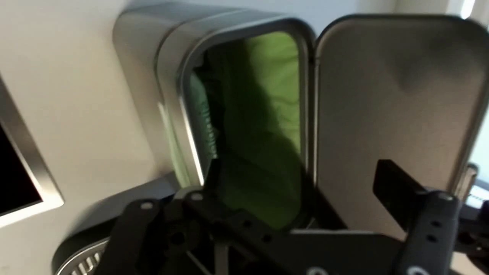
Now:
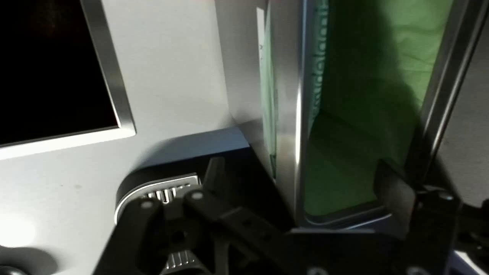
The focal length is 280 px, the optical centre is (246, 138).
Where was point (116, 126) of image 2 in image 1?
[40, 200]
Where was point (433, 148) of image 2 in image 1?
[314, 183]
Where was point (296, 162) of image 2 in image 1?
hidden
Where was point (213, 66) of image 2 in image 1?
[134, 127]
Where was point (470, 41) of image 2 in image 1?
[315, 112]
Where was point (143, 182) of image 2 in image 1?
[81, 247]
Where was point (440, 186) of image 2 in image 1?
[325, 210]
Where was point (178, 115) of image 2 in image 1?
[106, 176]
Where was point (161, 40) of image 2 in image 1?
[78, 114]
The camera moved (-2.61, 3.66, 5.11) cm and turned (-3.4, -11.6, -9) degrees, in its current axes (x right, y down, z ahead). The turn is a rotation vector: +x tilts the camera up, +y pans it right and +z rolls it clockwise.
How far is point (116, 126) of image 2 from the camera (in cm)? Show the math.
In image 1: (40, 200)
Lens distortion: small
Without the rotation = (40, 200) rotated by (3.4, 11.6, 9) degrees = (113, 152)
Parallax in y = 152 − 126 = 26 px
Pixels from centre = 152 − 138 = 14 px
Depth = (focal length × move down − pixels from centre × move ahead) / parallax = (280 × 3.66 − 14 × 5.11) / 26 = (1024.8 − 71.54) / 26 = 953.26 / 26 = 36.7 cm
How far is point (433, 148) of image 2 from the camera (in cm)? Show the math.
In image 1: (314, 183)
Lens distortion: small
Without the rotation = (314, 183) rotated by (3.4, 11.6, 9) degrees = (370, 184)
Parallax in x = 370 − 433 = -63 px
Pixels from centre = 370 − 246 = 124 px
Depth = (focal length × move right − pixels from centre × move ahead) / parallax = (280 × (-2.61) − 124 × 5.11) / (-63) = (-730.8 − 633.64) / (-63) = -1364.44 / (-63) = 21.7 cm
